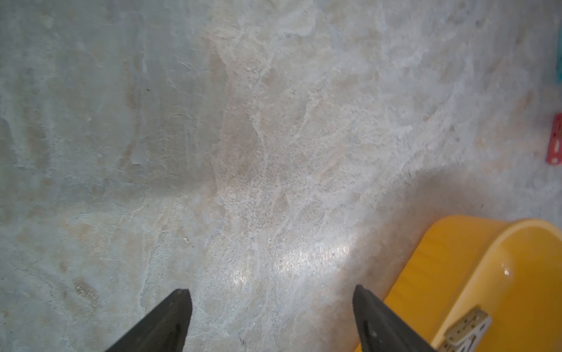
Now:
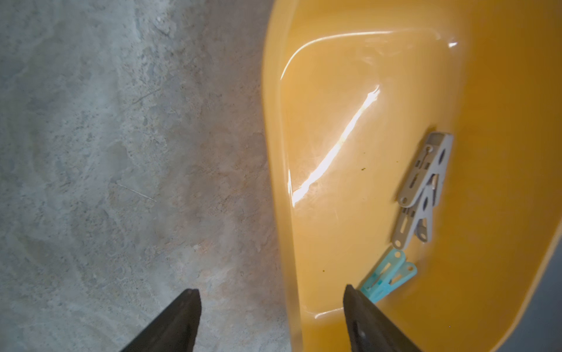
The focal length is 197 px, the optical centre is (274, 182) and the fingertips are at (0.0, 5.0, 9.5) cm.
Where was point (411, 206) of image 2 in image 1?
[455, 345]
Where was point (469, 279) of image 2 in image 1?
out of view
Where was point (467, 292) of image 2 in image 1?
out of view
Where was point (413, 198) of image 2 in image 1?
[458, 341]
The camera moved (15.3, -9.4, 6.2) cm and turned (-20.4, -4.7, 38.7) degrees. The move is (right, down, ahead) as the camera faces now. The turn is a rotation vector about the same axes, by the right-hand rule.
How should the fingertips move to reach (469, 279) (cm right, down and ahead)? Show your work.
Same point in image 1: out of view, so can't triangulate
Depth by eye ≈ 14.9 cm
Right of the camera ≈ 14.8 cm
Down from the camera ≈ 6.8 cm
Offset = (right, down, depth) - fingertips = (14.8, 6.8, 14.9) - (0.0, 5.0, 9.5) = (14.8, 1.8, 5.4) cm
Would the fingertips close on that exact spot? no
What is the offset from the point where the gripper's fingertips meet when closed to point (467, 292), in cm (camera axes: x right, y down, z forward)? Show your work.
Same point in image 1: out of view, so can't triangulate
Depth by eye ≈ 14.8 cm
Right of the camera ≈ 14.6 cm
Down from the camera ≈ 7.7 cm
Offset = (right, down, depth) - fingertips = (14.6, 7.7, 14.8) - (0.0, 5.0, 9.5) = (14.6, 2.7, 5.3) cm
Would the fingertips close on that exact spot? no
